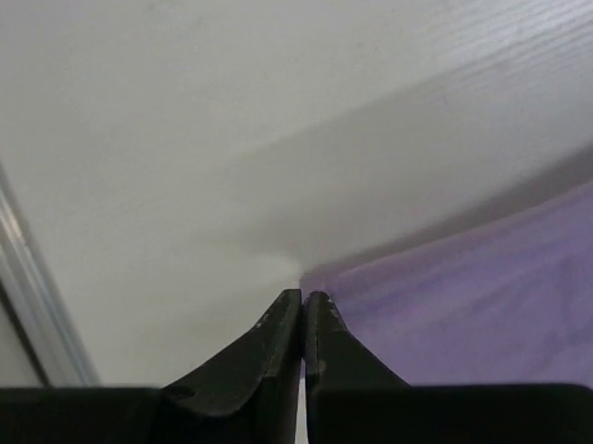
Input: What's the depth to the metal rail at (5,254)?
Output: Approximately 11.1in.
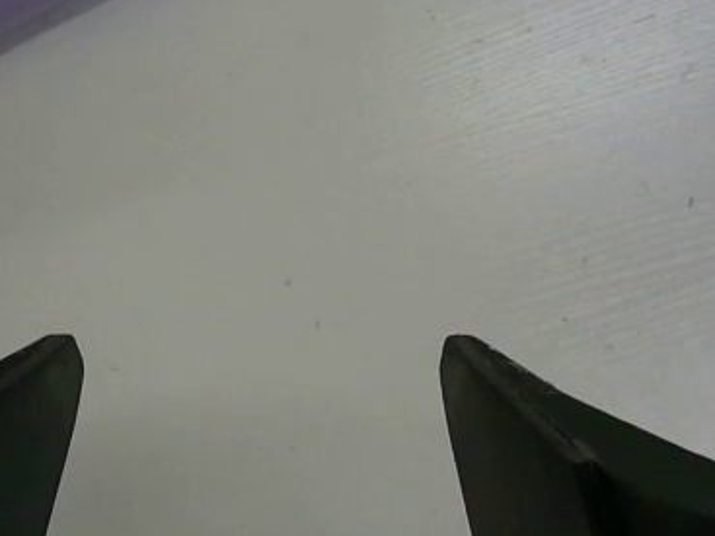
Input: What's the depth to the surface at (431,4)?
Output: Approximately 14.3in.
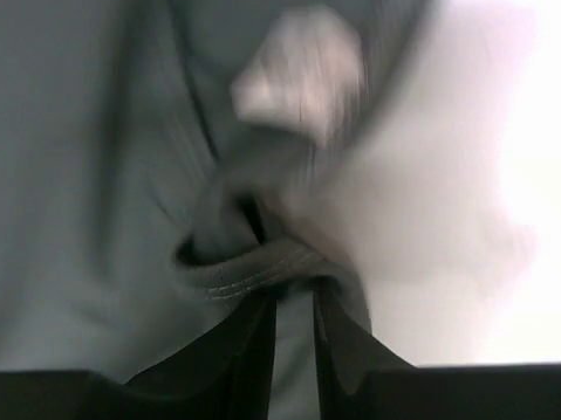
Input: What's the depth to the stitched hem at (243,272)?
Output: Approximately 6.1in.
